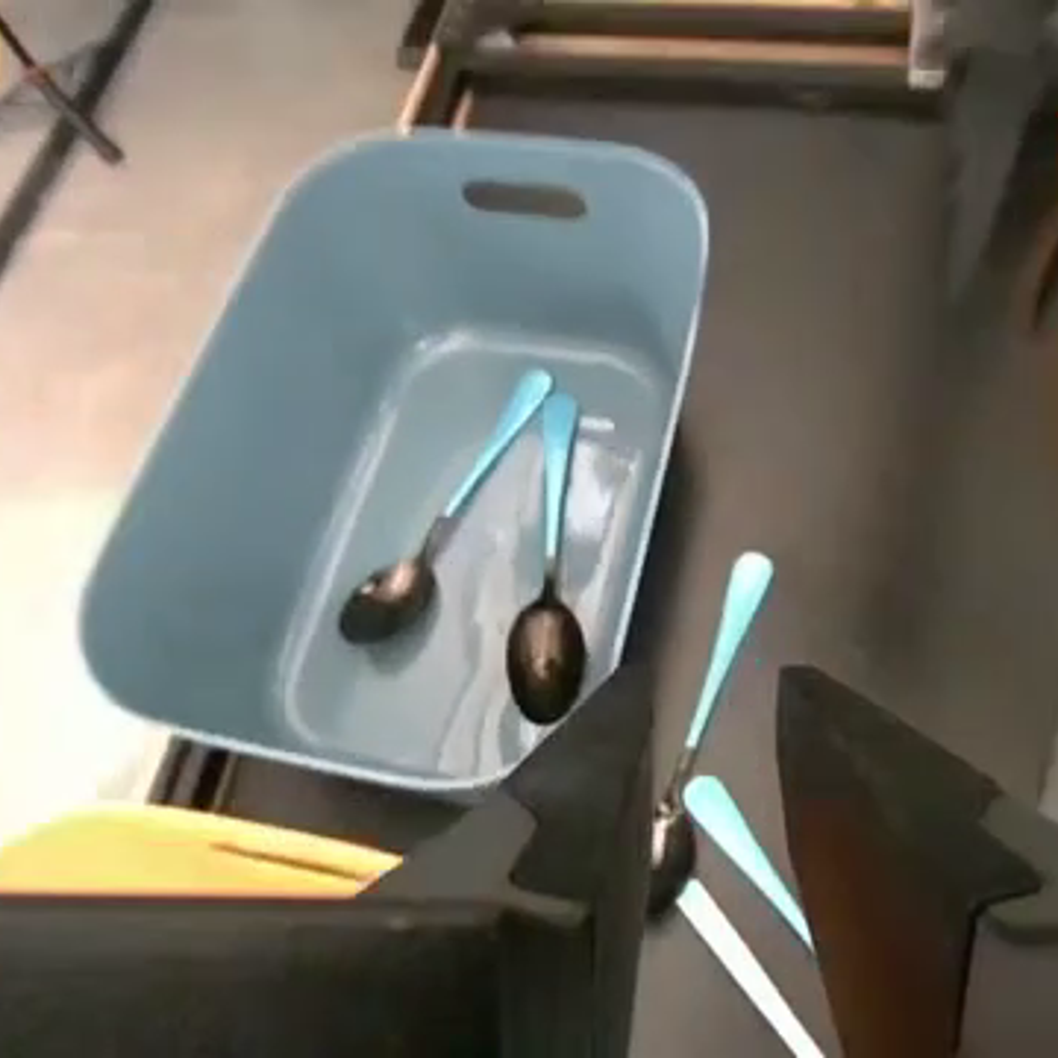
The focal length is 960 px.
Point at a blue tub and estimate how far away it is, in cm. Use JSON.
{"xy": [474, 260], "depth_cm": 49.0}
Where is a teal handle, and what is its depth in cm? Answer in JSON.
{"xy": [533, 386], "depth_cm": 49.8}
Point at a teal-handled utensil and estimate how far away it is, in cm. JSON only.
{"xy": [389, 601], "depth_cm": 43.1}
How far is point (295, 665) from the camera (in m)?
0.435
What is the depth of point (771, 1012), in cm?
35.6
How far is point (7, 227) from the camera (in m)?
1.771
